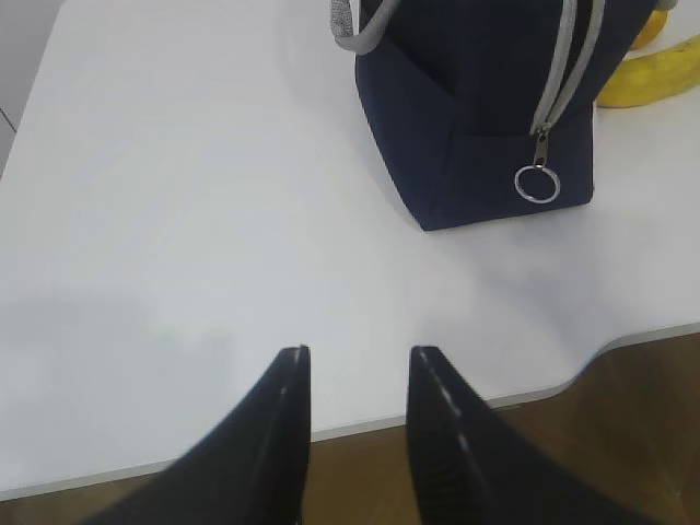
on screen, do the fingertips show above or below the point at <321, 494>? above
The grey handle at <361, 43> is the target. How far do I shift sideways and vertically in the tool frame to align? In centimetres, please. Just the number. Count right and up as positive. 0.3, 7.1
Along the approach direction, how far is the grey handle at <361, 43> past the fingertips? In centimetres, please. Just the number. 30.2
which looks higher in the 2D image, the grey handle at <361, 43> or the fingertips the grey handle at <361, 43>
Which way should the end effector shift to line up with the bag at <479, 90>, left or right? right
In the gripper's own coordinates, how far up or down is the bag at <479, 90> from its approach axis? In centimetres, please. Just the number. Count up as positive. 4.6
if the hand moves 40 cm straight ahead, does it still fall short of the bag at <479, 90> nope
